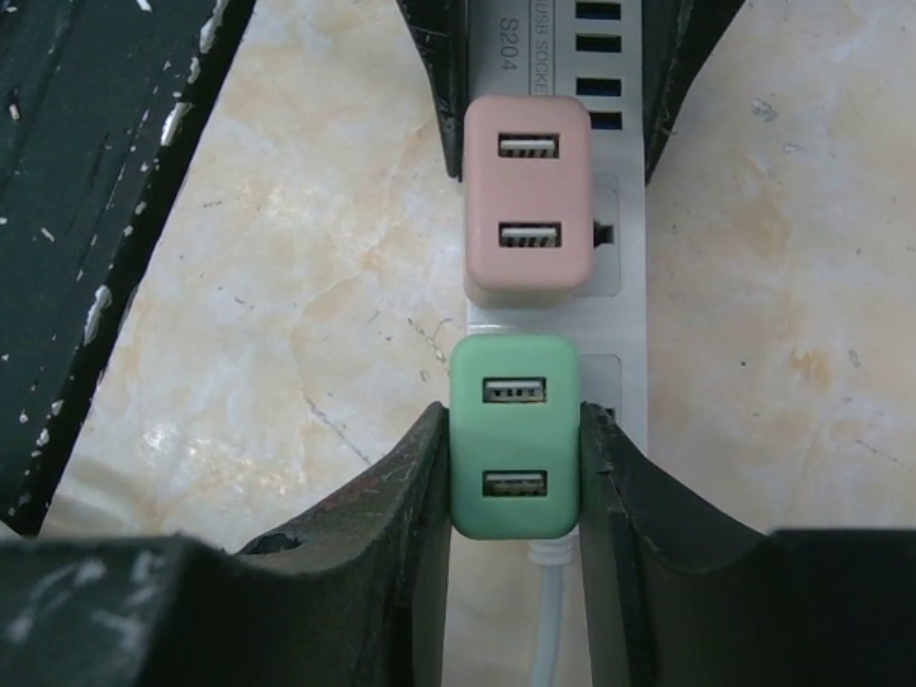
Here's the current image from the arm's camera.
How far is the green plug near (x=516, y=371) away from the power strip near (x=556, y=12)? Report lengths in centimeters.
Approx. 10.9 cm
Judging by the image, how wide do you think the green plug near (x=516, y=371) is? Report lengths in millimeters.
Approx. 24 mm
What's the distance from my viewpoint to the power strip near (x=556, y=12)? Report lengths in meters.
Approx. 0.178 m
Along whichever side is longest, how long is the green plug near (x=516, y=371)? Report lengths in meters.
Approx. 0.039 m
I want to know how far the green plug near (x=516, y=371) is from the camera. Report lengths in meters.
Approx. 0.125 m
